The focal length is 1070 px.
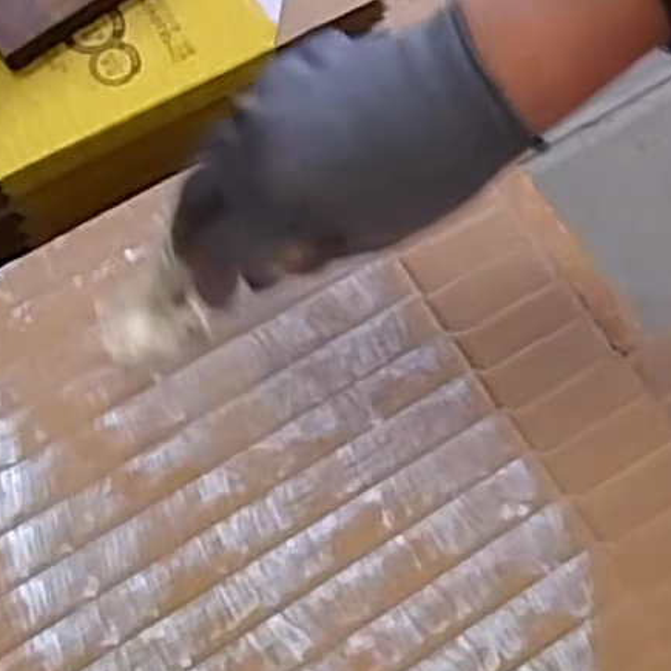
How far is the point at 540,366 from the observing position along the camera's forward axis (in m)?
0.480

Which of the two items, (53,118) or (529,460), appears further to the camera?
(53,118)

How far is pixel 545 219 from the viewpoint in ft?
1.708

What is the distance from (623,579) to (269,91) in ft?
0.798

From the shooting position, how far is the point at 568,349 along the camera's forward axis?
483 mm

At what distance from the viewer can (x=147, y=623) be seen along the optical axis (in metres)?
0.442

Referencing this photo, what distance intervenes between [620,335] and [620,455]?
6.3 cm

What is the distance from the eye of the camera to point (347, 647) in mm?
436

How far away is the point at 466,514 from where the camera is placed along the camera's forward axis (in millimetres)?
453

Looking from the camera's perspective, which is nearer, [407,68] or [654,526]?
[407,68]

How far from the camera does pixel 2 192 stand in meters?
0.913

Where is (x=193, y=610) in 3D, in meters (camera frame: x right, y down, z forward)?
(-0.057, 0.112, 0.443)

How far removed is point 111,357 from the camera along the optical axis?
48.7 cm

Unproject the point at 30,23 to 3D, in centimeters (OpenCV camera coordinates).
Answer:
(-25.7, -26.4, 91.4)

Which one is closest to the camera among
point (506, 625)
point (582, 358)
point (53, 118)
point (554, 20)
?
point (554, 20)

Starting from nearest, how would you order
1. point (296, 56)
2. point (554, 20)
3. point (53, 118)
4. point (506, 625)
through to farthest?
1. point (554, 20)
2. point (296, 56)
3. point (506, 625)
4. point (53, 118)

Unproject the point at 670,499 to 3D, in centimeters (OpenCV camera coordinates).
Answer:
(14.4, 7.0, 45.5)

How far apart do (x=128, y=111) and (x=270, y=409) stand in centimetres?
51.8

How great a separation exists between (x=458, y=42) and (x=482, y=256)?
0.151m

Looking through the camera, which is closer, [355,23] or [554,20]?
[554,20]

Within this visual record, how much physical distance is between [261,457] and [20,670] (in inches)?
5.00

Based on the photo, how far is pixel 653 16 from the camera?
344 mm

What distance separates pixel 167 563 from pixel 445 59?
0.769ft
